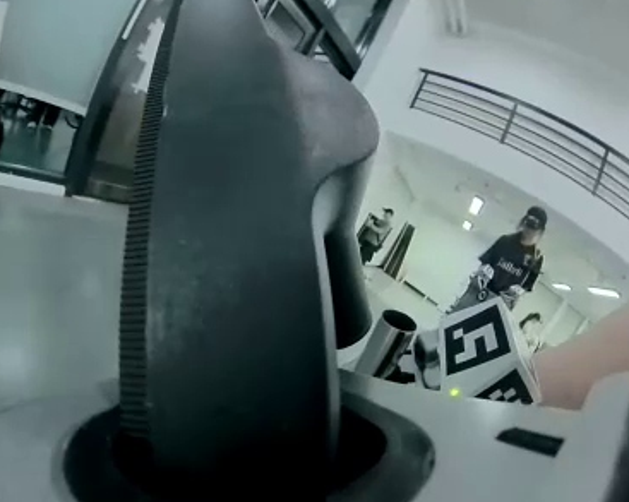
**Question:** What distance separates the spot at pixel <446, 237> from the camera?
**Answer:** I'd estimate 28.0 ft.

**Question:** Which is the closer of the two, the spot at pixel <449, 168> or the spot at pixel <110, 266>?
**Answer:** The spot at pixel <110, 266>, by the look of it.

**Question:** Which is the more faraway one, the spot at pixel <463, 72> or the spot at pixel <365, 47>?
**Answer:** It would be the spot at pixel <463, 72>.

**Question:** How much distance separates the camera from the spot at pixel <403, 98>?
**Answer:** The camera is 14.4 ft from the spot at pixel <403, 98>.

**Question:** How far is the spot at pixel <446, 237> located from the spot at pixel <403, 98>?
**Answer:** I get 17.9 ft.

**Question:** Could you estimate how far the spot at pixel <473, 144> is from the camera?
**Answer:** Depth: 12.9 ft.

